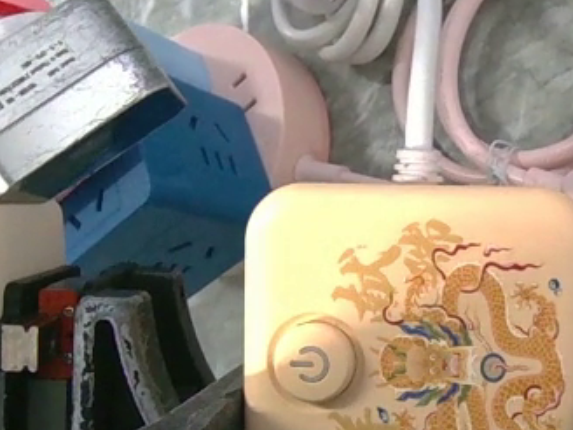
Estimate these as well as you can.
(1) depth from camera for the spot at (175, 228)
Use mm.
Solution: It's roughly 261 millimeters from the lens.
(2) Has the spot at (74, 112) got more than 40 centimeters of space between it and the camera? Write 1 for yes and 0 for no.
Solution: 0
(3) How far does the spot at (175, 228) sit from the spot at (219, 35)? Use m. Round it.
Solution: I'd say 0.10 meters.
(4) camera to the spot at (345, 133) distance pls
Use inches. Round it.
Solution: Close to 12 inches.
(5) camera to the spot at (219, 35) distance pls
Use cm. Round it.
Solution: About 33 centimeters from the camera.
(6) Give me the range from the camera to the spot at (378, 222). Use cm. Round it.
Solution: 12 centimeters or so.
